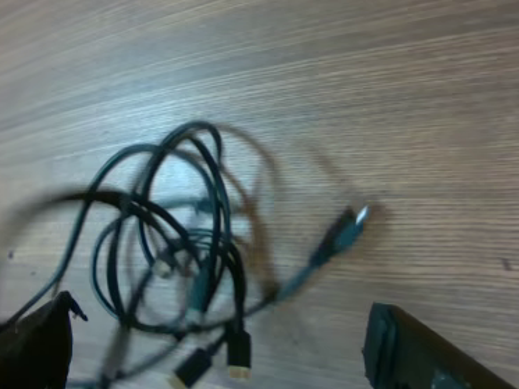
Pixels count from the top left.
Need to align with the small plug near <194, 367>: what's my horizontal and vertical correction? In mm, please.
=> 21 mm to the left and 177 mm down in the gripper's own frame.
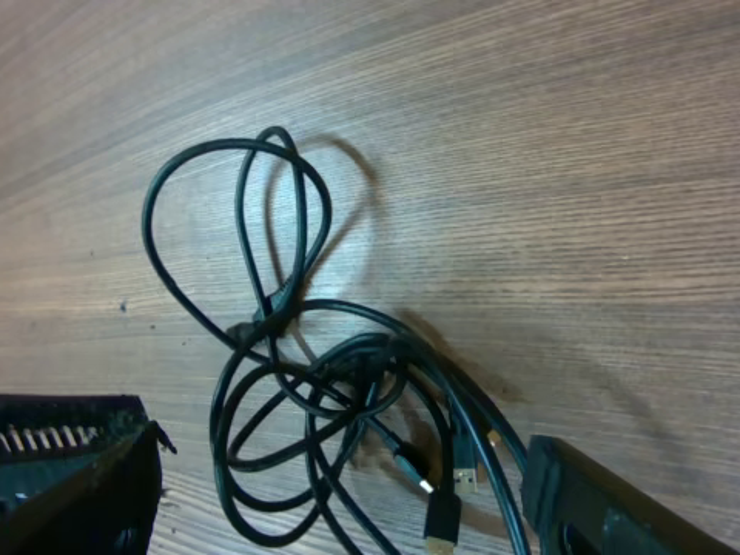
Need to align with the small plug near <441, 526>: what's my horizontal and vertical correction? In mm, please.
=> 44 mm to the right and 140 mm down in the gripper's own frame.
